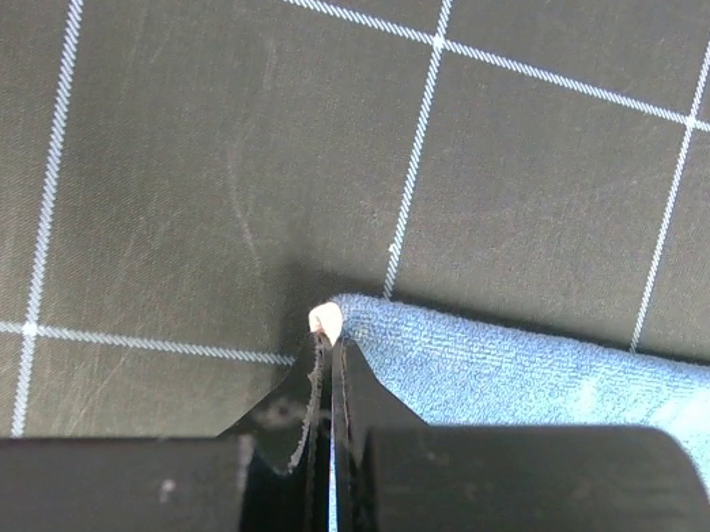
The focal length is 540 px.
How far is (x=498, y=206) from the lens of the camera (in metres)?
0.184

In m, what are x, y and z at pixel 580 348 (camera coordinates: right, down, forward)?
(0.079, 0.029, 0.188)

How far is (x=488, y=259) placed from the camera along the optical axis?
0.186 meters

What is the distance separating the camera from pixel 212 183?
159 millimetres

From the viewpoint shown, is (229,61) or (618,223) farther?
(618,223)

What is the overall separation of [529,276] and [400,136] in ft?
0.223

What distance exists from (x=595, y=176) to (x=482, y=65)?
2.27 inches

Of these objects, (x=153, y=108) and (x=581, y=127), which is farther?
(x=581, y=127)

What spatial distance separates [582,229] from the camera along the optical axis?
19.4cm

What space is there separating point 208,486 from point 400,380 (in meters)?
0.144

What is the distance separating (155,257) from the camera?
0.515 feet

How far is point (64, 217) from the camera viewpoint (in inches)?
5.87

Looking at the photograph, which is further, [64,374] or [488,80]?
[488,80]

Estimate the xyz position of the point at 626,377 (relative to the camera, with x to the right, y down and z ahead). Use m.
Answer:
(0.099, 0.041, 0.194)

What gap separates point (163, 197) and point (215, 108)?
3.0cm

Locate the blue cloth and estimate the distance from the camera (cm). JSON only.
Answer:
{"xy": [561, 378], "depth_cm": 18.5}

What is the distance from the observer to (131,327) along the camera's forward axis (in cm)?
15.7

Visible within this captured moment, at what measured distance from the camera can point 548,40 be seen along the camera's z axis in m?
0.182
